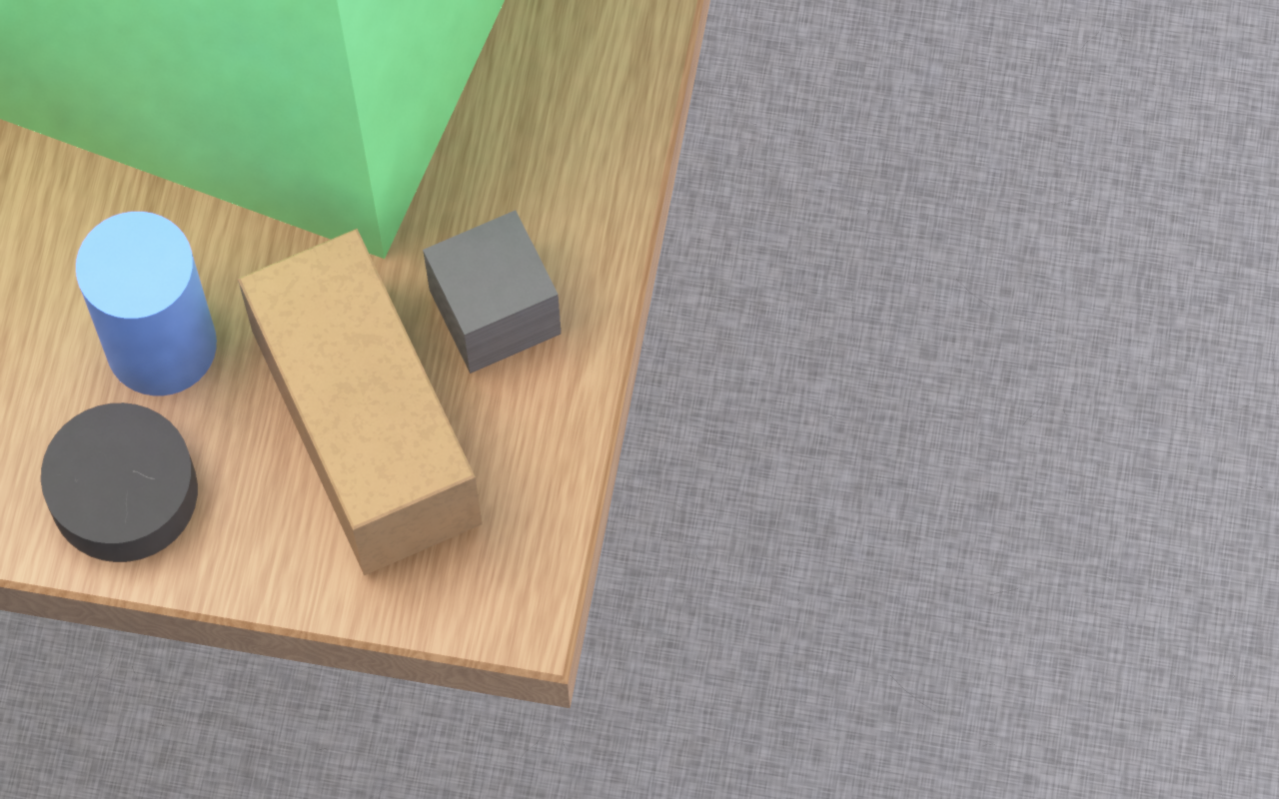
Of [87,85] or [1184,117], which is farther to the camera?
[1184,117]

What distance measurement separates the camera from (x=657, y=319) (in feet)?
6.41

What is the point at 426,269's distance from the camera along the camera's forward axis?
1235mm

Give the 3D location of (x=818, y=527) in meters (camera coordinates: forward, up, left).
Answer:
(1.911, -0.065, -0.091)

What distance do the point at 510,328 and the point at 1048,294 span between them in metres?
0.78

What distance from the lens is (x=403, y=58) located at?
118.5 centimetres

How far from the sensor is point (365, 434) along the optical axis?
46.64 inches

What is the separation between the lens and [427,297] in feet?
4.11

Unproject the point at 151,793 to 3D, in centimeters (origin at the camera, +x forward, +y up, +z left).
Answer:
(186.3, -19.5, 24.2)

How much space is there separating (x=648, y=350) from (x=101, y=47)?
0.79 metres

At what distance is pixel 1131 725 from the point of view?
1870 mm

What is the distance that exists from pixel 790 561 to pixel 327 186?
2.379ft

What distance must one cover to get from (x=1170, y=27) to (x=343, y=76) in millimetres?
963

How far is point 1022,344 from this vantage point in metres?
1.95

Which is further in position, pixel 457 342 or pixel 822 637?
pixel 822 637

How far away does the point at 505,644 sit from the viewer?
1206 mm
